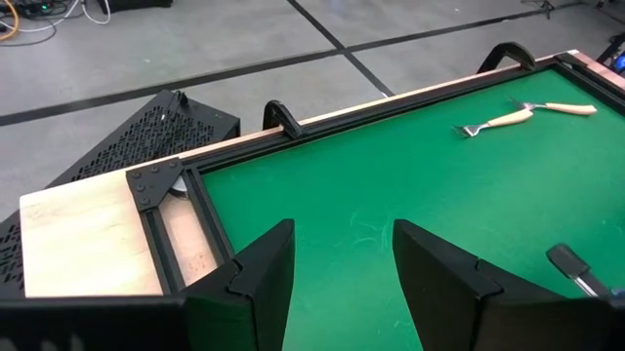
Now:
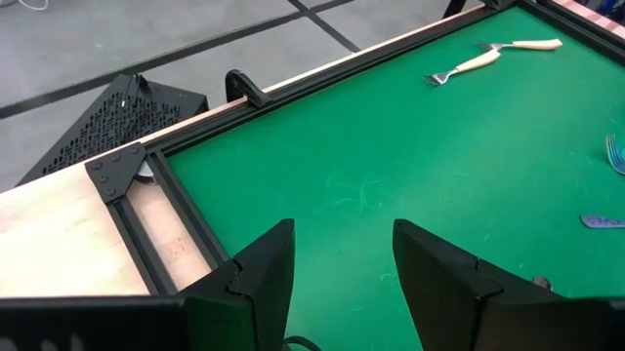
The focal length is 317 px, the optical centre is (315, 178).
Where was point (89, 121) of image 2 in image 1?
[129, 129]
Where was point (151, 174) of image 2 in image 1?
[185, 189]
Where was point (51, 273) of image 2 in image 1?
[78, 271]
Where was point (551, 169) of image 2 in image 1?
[579, 235]
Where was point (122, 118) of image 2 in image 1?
[159, 130]
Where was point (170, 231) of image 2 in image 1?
[194, 247]
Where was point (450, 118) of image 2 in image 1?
[478, 171]
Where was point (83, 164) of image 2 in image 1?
[124, 171]
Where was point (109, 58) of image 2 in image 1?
[154, 72]
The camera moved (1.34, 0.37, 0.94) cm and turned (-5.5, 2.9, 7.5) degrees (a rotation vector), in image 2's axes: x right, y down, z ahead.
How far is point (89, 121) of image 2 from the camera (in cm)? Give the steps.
Match in image 1: (129, 129)
Lens distortion: small
Corrected for the turn = (129, 129) rotated by (5.5, -2.9, -7.5) degrees = (96, 122)
Shift in x = 96 - 89 = 7 px, too small to triangulate
Estimated depth ≈ 75.1 cm
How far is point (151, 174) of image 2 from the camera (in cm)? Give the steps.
Match in image 1: (185, 189)
Lens distortion: small
Corrected for the turn = (185, 189) rotated by (5.5, -2.9, -7.5) degrees = (167, 177)
Shift in x = 167 - 151 = 16 px
Pixels from centre = 167 - 315 = -148 px
Depth = (focal length * move right - pixels from centre * move ahead) / shift = (317 * 1.34 - (-148) * 0.94) / 16 = (424.78 - (-139.12)) / 16 = 563.9 / 16 = 35.2 cm
